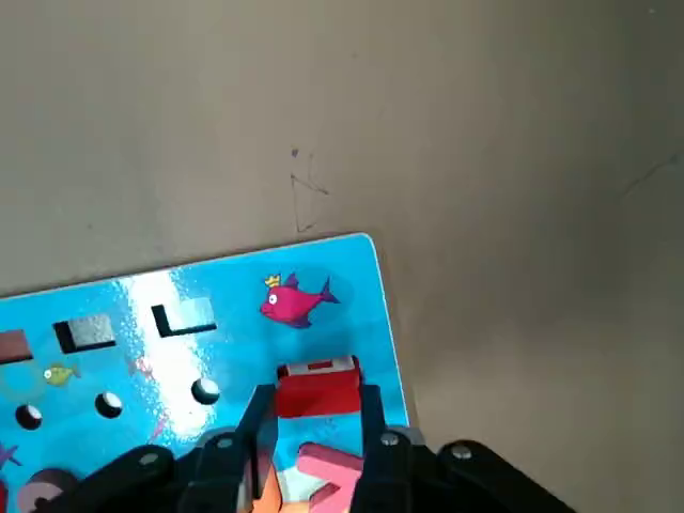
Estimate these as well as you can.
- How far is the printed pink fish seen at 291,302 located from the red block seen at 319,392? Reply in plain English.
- Around 4 cm, point to point.
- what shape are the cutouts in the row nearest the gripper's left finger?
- round, like circles
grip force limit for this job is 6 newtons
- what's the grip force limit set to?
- the grip force limit is 6 newtons.
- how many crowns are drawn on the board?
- there's just one crown.
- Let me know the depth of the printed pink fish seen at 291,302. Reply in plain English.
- About 16 cm.
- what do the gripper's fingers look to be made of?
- they look like black plastic with metal screws.
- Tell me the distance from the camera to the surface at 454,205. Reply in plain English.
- The camera is 15 cm from the surface at 454,205.
